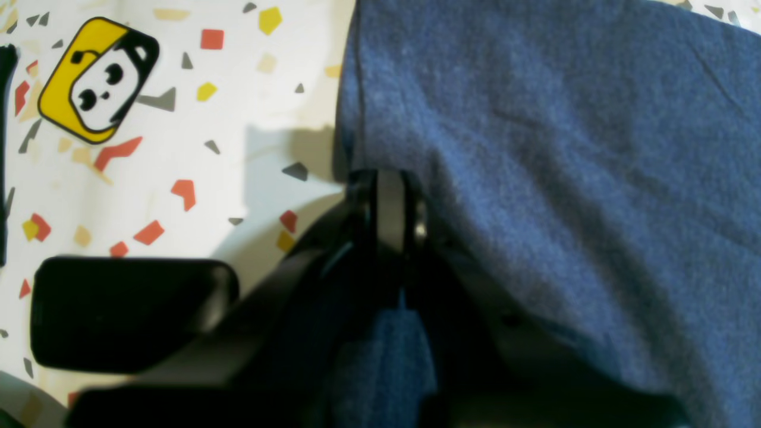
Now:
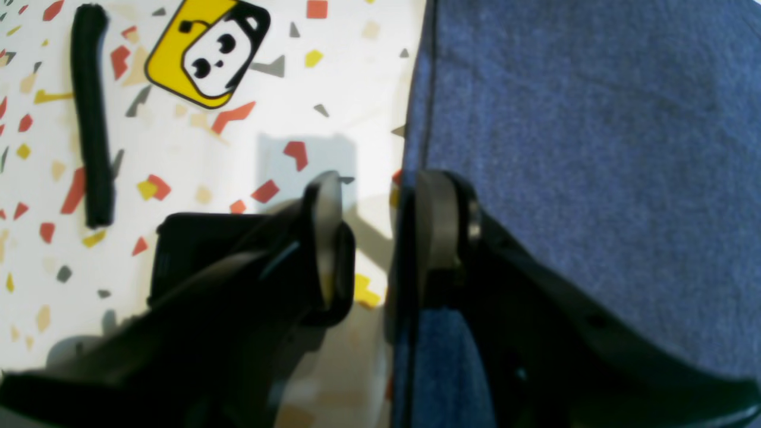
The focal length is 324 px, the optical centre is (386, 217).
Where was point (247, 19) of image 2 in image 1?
[136, 48]
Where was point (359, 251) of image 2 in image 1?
hidden
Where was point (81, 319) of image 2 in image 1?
out of view
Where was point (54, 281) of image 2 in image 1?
out of view
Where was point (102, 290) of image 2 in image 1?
out of view
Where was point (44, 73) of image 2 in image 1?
out of view
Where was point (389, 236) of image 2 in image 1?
hidden
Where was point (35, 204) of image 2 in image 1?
out of view
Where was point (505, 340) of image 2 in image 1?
on the gripper
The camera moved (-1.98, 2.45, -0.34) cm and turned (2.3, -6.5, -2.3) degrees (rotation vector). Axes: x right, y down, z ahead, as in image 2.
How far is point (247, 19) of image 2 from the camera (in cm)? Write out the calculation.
Same point in image 1: (136, 48)
Lens distortion: small
Corrected for the turn = (136, 48) rotated by (-2.3, 6.5, 2.3) degrees = (200, 68)
Parallax in y = 68 - 19 = 49 px
Pixels from centre = 68 - 217 = -149 px
Depth = (focal length × move down - pixels from centre × move ahead) / parallax = (324 × 2.45 - (-149) × (-0.34)) / 49 = (793.8 - 50.66) / 49 = 743.14 / 49 = 15.2 cm
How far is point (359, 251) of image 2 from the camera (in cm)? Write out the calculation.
Same point in image 1: hidden, so can't triangulate
Depth by eye ≈ 12.0 cm
